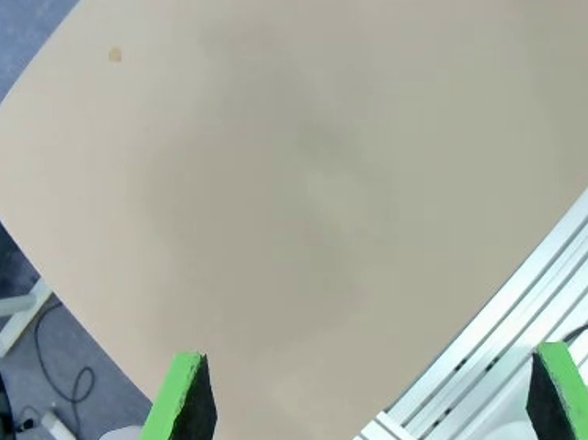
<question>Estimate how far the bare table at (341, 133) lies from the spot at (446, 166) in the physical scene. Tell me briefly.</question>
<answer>The distance separating the spot at (446, 166) and the bare table at (341, 133) is roughly 11.4cm.</answer>
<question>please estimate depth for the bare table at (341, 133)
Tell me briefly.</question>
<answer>The distance from the camera to the bare table at (341, 133) is 58.8cm.</answer>
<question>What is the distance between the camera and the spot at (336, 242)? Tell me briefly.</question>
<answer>The camera is separated from the spot at (336, 242) by 58.6cm.</answer>
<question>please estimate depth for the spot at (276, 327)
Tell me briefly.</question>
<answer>The depth of the spot at (276, 327) is 59.8cm.</answer>
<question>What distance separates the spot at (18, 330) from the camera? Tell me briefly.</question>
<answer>From the viewpoint of this photo, the spot at (18, 330) is 164.8cm away.</answer>
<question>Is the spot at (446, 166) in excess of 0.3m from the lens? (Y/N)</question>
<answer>Y</answer>
